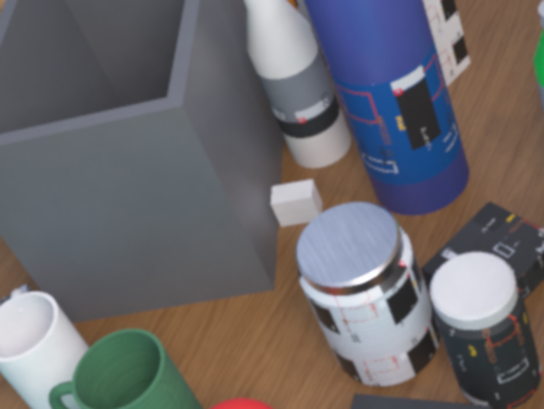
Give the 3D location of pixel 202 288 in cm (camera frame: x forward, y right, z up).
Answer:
(91.2, -6.0, -7.3)

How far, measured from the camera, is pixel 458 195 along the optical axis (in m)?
0.913

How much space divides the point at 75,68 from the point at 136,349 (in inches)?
13.54

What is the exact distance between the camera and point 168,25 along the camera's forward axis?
1062 mm

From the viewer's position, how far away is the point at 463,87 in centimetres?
100.7

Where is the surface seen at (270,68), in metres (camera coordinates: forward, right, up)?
(0.911, -0.001, 0.119)

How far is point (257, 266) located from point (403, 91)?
0.196 meters

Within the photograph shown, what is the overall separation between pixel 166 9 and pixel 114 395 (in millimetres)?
406

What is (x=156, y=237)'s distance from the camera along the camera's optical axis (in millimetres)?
867

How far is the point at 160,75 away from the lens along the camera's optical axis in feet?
3.648

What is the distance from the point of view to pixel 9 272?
1034mm

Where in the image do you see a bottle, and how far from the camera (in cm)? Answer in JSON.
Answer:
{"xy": [381, 52], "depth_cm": 78.6}

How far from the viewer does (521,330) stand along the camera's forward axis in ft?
2.325

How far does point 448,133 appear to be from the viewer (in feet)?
2.852
